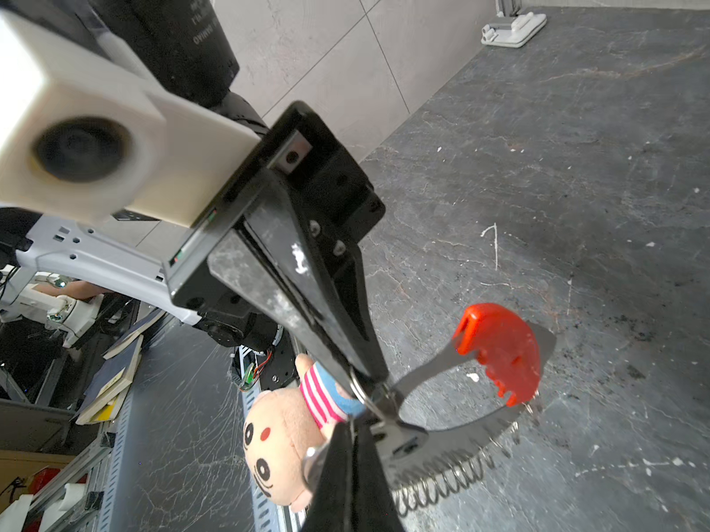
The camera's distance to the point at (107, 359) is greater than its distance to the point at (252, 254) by 0.706m.
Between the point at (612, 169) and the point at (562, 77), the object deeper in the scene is the point at (562, 77).
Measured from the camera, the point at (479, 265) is 0.391m away.
